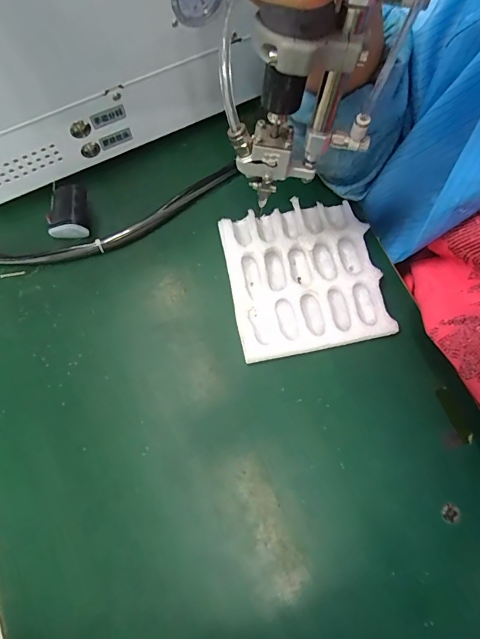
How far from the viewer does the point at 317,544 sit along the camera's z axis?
30.4cm

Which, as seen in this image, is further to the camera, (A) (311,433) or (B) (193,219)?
(B) (193,219)

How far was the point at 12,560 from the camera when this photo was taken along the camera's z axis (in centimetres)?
29.3

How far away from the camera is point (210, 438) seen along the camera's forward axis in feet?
1.058

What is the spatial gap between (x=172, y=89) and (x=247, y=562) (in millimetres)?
392

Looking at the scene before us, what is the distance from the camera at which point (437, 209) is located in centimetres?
27.9

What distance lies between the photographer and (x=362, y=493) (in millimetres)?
315

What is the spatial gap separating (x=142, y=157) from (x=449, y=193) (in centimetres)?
28.0

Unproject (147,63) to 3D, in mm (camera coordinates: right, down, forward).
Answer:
(-73, -203, 313)

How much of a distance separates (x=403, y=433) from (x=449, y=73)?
268mm

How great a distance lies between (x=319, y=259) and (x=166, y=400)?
0.185 meters

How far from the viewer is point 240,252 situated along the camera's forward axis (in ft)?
1.153

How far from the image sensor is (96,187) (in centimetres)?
38.5

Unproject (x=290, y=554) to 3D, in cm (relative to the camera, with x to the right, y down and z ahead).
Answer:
(3.9, 17.8, 30.0)

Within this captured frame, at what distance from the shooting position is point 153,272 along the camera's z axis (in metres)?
0.367

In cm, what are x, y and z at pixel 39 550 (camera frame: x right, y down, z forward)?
(-14.9, 17.2, 29.5)

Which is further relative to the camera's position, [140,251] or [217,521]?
[140,251]

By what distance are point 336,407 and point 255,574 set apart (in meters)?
0.140

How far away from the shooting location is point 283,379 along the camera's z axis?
1.099 feet

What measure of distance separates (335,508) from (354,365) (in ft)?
0.376

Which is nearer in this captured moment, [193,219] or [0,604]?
[0,604]
